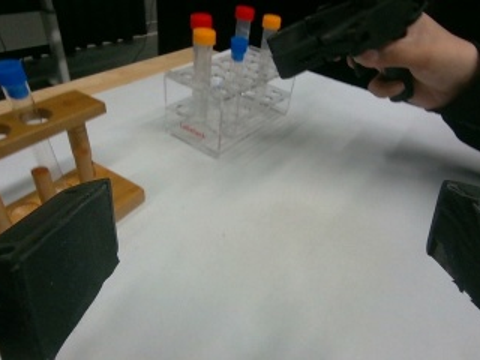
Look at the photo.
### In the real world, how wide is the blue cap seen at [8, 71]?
1.5 cm

